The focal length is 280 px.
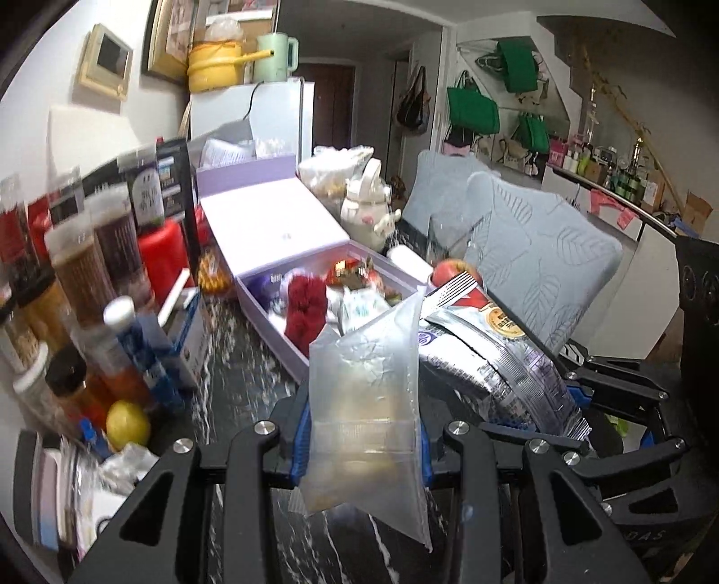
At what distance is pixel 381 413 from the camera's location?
0.080 meters

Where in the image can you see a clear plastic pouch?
[366, 395]

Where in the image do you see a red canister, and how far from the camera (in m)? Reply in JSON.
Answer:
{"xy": [164, 256], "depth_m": 0.294}

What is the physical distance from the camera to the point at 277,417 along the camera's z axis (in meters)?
0.084

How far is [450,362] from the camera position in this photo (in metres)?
0.110

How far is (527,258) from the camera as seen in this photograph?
1.749ft

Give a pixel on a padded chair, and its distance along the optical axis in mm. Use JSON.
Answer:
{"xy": [539, 270], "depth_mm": 506}

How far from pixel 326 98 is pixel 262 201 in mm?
3687

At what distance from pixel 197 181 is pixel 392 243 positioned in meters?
0.448

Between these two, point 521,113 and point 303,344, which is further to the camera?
point 521,113

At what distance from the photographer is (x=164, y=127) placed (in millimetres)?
650

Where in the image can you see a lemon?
[128,425]

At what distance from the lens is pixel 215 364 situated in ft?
1.046

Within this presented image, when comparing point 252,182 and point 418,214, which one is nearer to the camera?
point 252,182

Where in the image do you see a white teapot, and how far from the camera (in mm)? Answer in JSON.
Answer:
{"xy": [369, 211], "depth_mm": 500}

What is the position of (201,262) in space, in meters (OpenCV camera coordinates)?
(-0.281, -0.075, 0.434)

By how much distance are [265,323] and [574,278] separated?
56.9 centimetres

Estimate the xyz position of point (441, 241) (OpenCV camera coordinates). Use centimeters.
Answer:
(15.0, -11.1, 46.8)

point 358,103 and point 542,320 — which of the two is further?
point 358,103

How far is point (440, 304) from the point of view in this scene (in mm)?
137

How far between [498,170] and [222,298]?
98.33 inches

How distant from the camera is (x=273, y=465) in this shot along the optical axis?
6.6 centimetres

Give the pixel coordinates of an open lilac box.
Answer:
[270,319]
